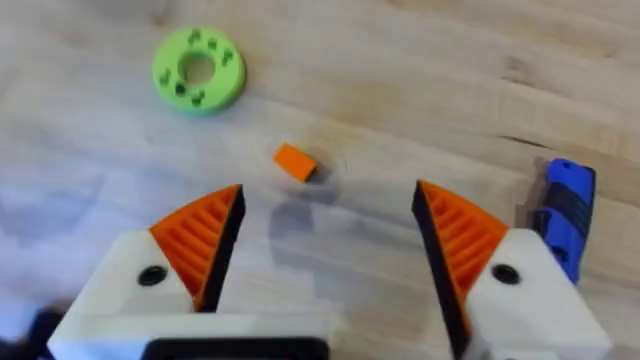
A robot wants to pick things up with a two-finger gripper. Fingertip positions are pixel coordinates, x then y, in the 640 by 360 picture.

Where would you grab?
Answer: [[281, 182], [307, 142]]

